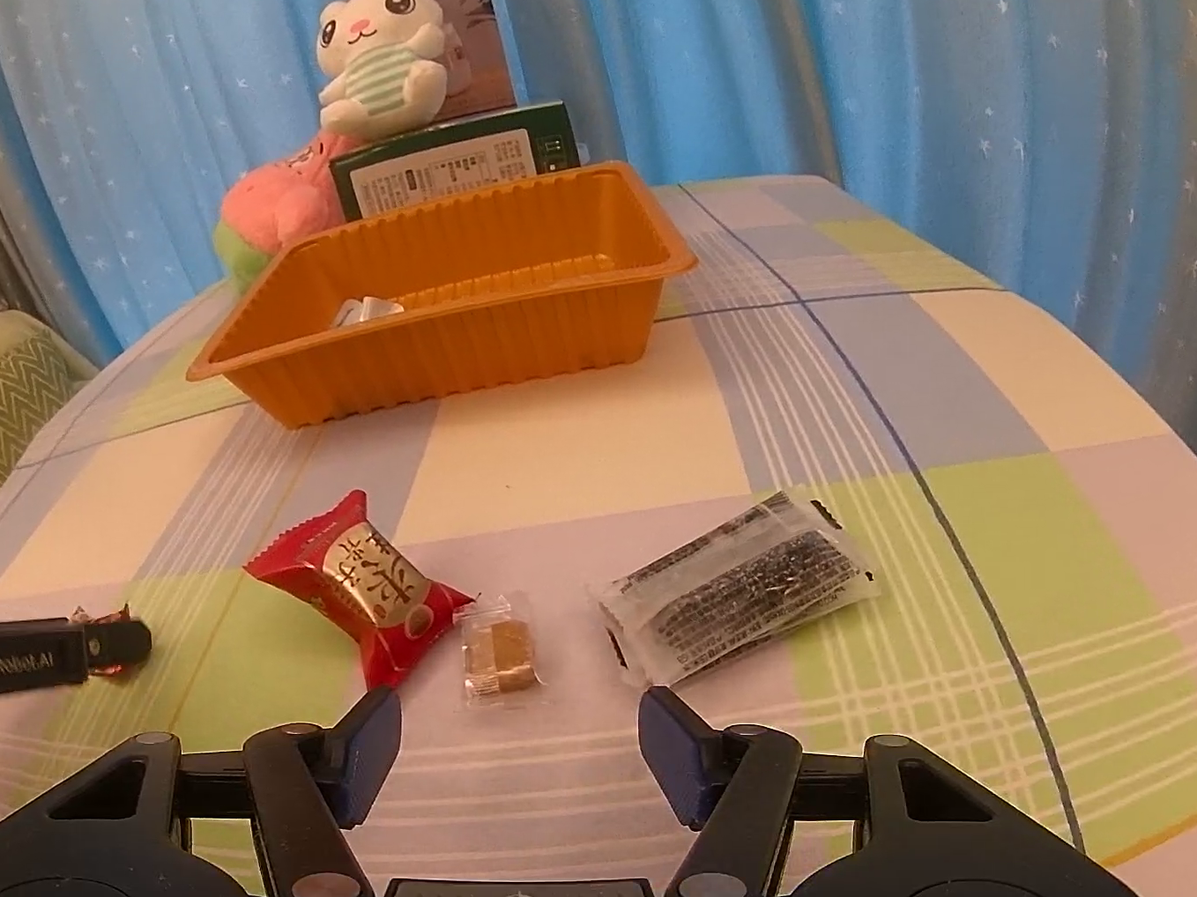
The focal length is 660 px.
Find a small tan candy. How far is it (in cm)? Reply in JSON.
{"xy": [498, 651], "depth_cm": 19.9}
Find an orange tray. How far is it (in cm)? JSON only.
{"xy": [450, 365], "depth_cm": 33.5}
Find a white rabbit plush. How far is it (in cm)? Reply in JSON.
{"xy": [379, 48], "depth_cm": 43.8}
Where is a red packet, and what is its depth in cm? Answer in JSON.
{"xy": [362, 589], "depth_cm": 20.6}
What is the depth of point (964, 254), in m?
0.645
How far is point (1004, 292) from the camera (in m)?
0.331
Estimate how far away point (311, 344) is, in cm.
30.1
